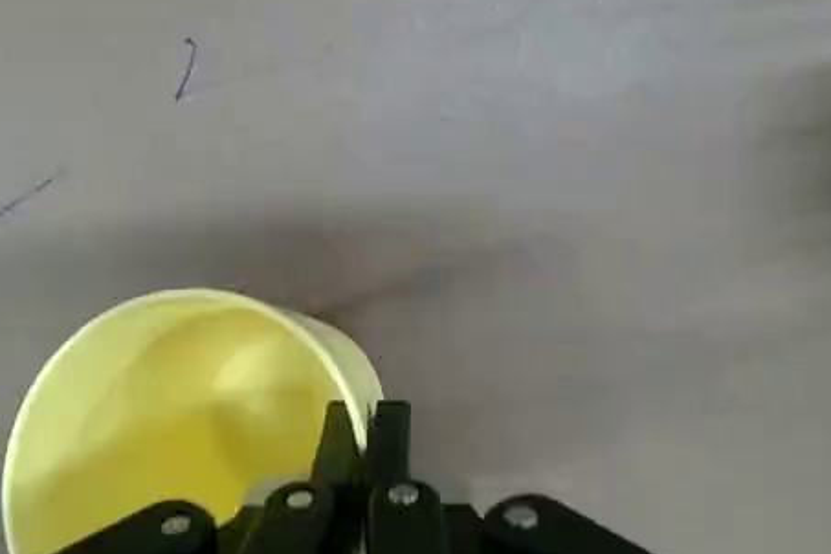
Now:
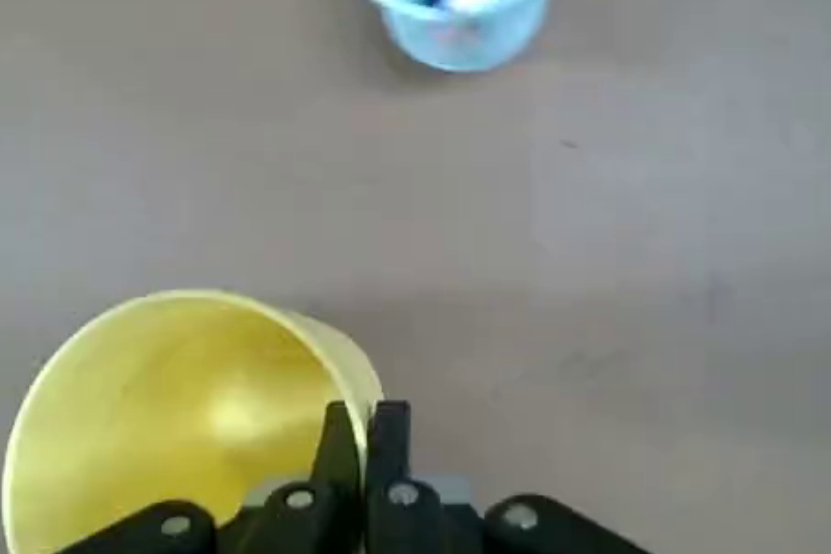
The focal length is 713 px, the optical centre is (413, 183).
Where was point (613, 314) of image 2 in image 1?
[32, 121]
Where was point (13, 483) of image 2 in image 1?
moved
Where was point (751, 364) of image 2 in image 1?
[229, 182]
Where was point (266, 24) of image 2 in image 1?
out of view
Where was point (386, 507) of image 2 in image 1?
on the gripper
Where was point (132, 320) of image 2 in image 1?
moved
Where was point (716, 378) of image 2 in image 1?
[182, 206]
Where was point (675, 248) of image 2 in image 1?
[118, 17]
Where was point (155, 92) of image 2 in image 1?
out of view
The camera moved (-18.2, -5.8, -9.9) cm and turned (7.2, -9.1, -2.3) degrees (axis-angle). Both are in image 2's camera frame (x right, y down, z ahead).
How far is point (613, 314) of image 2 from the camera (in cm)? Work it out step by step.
In image 1: (32, 121)
Lens distortion: small
Corrected for the turn = (32, 121) rotated by (-7.2, 9.1, 2.3) degrees = (169, 200)
Disparity in x = 169 - 613 = -444 px
Pixels from centre = 169 - 413 = -244 px
Depth = (focal length × move right - pixels from centre × move ahead) / disparity = (713 × (-18.2) - (-244) × (-9.9)) / (-444) = (-12976.6 - 2415.6) / (-444) = -15392.2 / (-444) = 34.7 cm
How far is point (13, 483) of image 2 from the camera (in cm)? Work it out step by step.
In image 1: it moved, so can't triangulate
Depth ≈ 15.2 cm
